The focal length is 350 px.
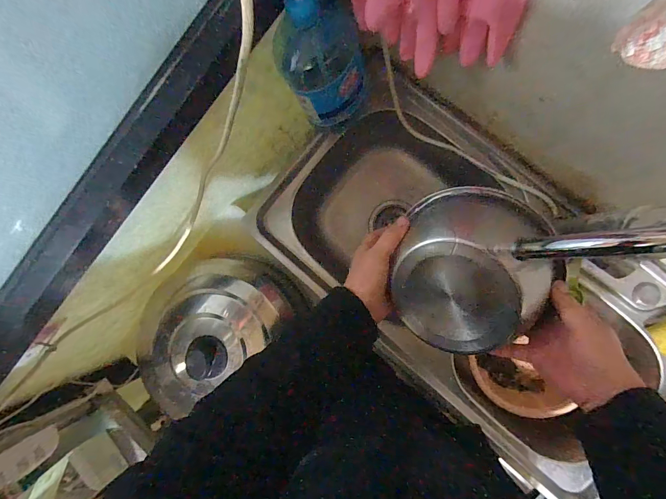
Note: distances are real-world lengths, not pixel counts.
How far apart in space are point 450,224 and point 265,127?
38.0 centimetres

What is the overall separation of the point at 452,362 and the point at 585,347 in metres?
0.248

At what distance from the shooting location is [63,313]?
521mm

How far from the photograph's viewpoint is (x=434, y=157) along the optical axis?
2.342ft

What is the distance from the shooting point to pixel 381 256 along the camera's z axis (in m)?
0.436

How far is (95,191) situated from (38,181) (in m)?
0.048

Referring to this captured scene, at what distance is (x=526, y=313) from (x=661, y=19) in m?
0.265

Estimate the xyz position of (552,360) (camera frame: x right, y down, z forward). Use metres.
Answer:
(0.256, 0.130, 0.410)

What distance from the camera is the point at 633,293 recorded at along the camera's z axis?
0.545 m

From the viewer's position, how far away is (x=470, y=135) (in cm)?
57.7

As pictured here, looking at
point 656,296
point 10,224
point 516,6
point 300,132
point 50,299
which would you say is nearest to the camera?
point 516,6

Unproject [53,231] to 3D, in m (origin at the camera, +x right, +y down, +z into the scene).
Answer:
(-0.308, -0.019, 0.387)

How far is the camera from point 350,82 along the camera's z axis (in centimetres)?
50.5

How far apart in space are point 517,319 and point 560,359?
0.092 meters

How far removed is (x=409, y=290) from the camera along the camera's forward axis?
0.413 metres

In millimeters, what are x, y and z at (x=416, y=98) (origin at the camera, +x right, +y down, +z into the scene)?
(137, -249, 579)

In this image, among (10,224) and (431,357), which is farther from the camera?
(431,357)

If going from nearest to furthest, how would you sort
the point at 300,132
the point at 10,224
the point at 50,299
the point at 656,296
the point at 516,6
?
the point at 516,6
the point at 10,224
the point at 50,299
the point at 656,296
the point at 300,132

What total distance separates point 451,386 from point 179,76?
0.588m

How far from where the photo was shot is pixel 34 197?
35.6 centimetres

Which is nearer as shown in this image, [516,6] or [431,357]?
[516,6]

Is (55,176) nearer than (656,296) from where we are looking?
Yes

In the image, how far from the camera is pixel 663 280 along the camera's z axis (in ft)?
1.758
